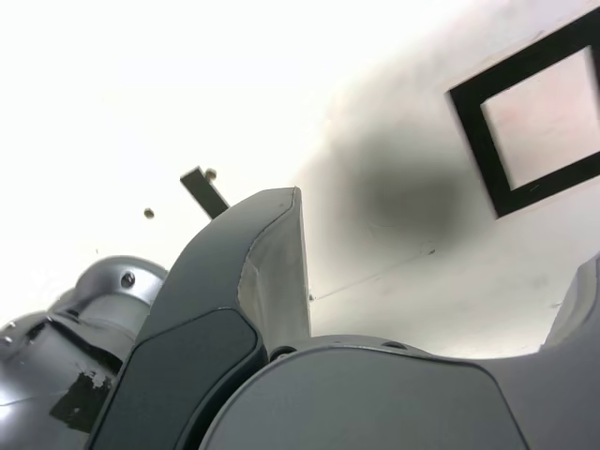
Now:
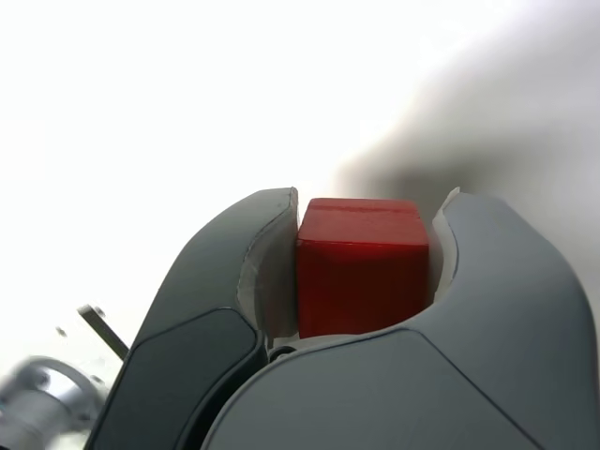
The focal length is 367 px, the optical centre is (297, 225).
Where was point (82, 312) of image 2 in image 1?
[183, 178]
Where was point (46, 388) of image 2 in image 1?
[129, 289]
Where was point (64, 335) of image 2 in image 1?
[152, 215]
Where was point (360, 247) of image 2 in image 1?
out of view
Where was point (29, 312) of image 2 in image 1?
[104, 189]
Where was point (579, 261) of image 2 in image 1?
out of view
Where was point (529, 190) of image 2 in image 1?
out of view
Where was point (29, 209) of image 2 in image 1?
[124, 15]
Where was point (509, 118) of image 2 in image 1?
out of view
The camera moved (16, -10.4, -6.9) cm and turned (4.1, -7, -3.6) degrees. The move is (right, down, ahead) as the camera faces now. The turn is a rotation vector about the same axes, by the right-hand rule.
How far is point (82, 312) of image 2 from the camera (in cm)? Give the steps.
In image 1: (183, 178)
Lens distortion: small
Without the rotation = (183, 178) rotated by (-4.1, 7, 3.6) degrees = (233, 200)
Disparity in x = 233 - 82 = 151 px
Pixels from centre = 233 - 297 = -64 px
Depth = (focal length * move right - pixels from centre * move ahead) / disparity = (367 * 16 - (-64) * (-6.9)) / 151 = (5872 - 441.6) / 151 = 5430.4 / 151 = 36.0 cm
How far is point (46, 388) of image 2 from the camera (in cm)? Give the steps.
In image 1: (129, 289)
Lens distortion: small
Without the rotation = (129, 289) rotated by (-4.1, 7, 3.6) degrees = (174, 304)
Disparity in x = 174 - 46 = 128 px
Pixels from centre = 174 - 297 = -123 px
Depth = (focal length * move right - pixels from centre * move ahead) / disparity = (367 * 16 - (-123) * (-6.9)) / 128 = (5872 - 848.7) / 128 = 5023.3 / 128 = 39.2 cm
